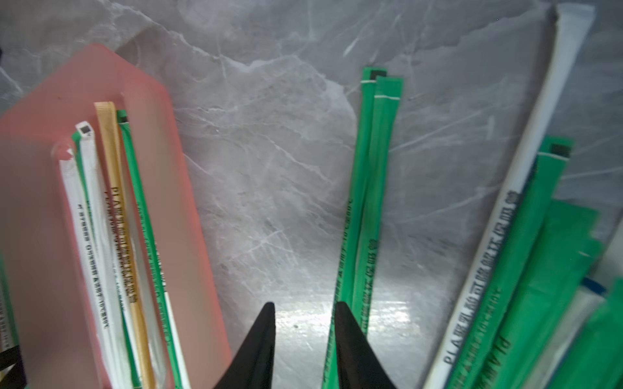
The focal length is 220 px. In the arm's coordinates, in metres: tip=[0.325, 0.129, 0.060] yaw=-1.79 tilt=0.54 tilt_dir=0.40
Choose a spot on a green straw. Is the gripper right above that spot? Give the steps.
Green straw: at (345, 281)
Going straight down, the gripper lands at: (331, 273)
Error right in the image ≈ 0.010 m
Error up in the image ≈ -0.003 m
Image right, in the arm's axes = (cos(yaw), sin(yaw)) = (cos(-1.79), sin(-1.79)) = (-0.217, -0.976)
Image up, in the arm's axes = (-sin(yaw), cos(yaw)) = (0.976, -0.217)
Move = error right · image right + error up · image up = 0.010 · (-0.217, -0.976) + (-0.003) · (0.976, -0.217) = (-0.005, -0.009) m
New position = tip + move = (0.325, 0.129) + (-0.005, -0.009) = (0.320, 0.120) m
Length of the move = √((-0.005)² + (-0.009)²) = 0.010 m
Lined up (within 0.02 m)? 0.010 < 0.02, so yes
